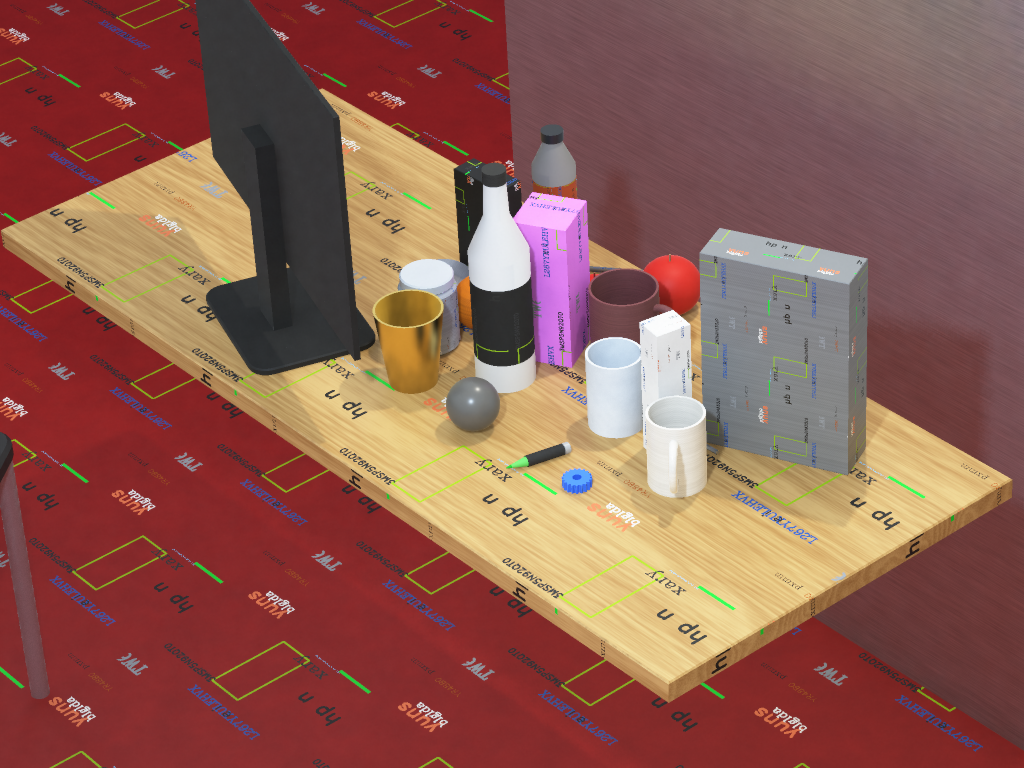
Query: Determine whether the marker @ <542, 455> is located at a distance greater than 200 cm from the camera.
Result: Yes.
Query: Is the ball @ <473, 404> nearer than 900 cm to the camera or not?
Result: Yes.
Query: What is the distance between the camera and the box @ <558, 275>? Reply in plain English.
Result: The box @ <558, 275> has a depth from the camera of 419 cm.
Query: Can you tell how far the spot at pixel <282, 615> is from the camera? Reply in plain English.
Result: In camera coordinates, the spot at pixel <282, 615> has a depth of 516 cm.
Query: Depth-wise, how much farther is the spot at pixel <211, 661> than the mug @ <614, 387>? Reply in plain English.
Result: The depth offset of the spot at pixel <211, 661> relative to the mug @ <614, 387> is 99 cm.
